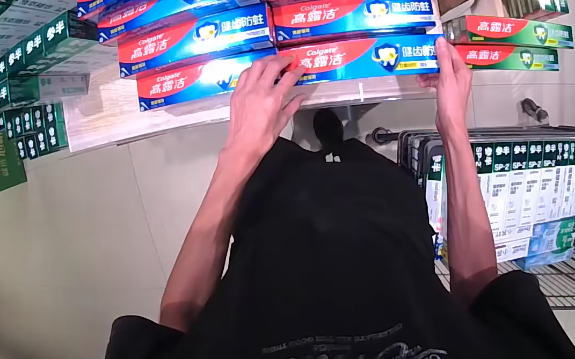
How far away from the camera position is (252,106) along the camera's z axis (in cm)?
40.3

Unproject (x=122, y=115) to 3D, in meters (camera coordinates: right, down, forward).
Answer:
(-0.337, -0.132, 0.605)

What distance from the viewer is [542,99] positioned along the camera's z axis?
4.112ft

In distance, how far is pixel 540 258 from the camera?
747 mm

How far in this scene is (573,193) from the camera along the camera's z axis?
0.66 meters

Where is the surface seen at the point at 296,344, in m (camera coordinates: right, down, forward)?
(0.005, 0.128, 0.234)

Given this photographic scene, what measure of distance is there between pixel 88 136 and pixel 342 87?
0.54 metres

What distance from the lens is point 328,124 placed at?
1393mm

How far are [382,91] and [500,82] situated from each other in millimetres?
1126

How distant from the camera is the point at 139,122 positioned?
599 mm

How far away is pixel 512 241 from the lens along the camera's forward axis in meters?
0.72

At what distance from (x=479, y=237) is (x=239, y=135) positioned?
341 mm

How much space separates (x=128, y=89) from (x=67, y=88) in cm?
13.4

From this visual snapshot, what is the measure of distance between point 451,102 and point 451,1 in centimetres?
24.9

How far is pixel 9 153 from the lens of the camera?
1595mm

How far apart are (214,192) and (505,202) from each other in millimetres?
650

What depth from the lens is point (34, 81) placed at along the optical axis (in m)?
0.44

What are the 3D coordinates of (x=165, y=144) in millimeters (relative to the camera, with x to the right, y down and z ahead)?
(-586, -171, 1507)
